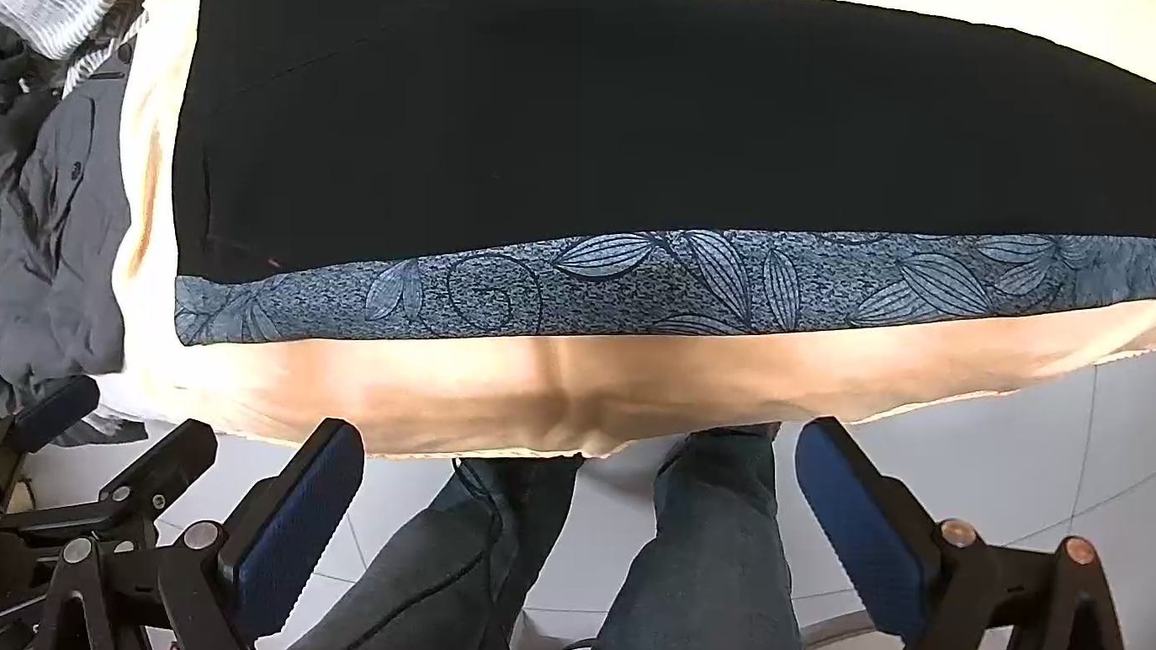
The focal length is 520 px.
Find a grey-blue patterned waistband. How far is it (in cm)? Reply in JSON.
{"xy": [691, 280], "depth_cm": 25.3}
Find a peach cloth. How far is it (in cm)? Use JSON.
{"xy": [513, 394], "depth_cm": 32.4}
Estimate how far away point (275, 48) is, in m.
0.310
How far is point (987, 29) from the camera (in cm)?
20.8
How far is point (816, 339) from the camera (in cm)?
26.5
